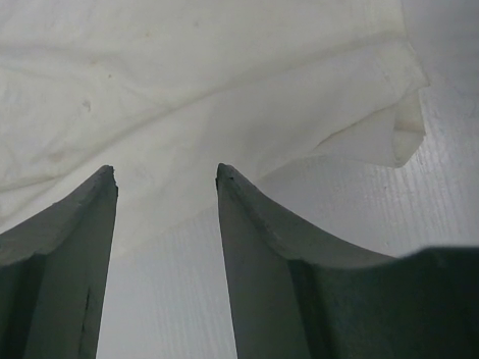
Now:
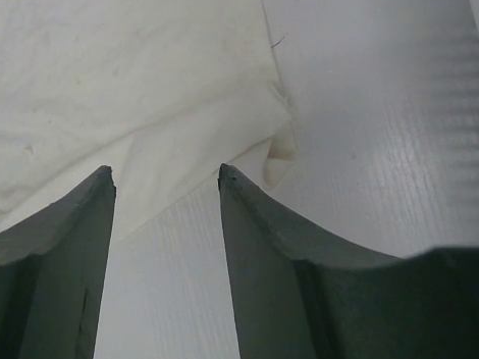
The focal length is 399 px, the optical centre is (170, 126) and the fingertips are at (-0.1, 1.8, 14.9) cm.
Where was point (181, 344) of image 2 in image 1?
[190, 349]
